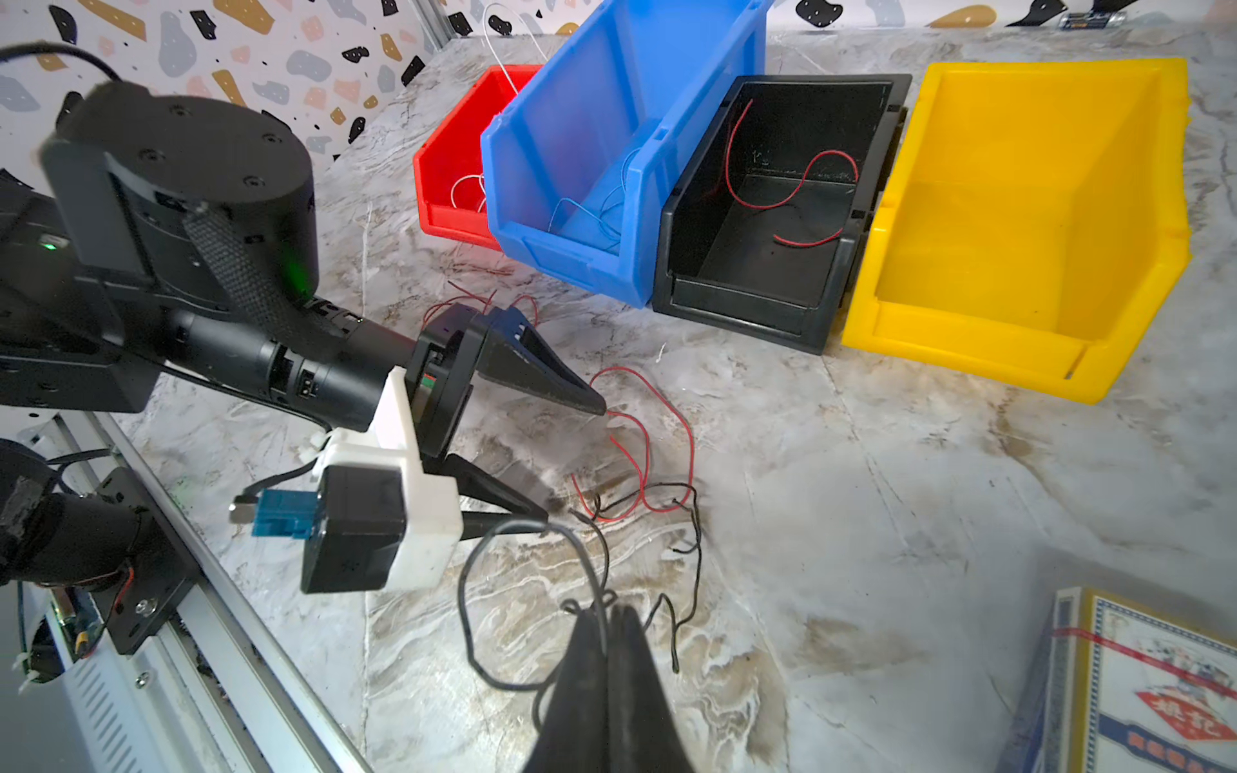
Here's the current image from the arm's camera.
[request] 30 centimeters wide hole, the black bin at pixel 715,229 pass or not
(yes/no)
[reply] Yes.
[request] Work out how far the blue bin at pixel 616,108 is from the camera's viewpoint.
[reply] Approximately 43.2 centimeters.
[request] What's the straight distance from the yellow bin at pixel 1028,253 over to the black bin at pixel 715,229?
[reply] Approximately 20.8 centimeters.
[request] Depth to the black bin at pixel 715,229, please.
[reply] Approximately 36.1 centimeters.
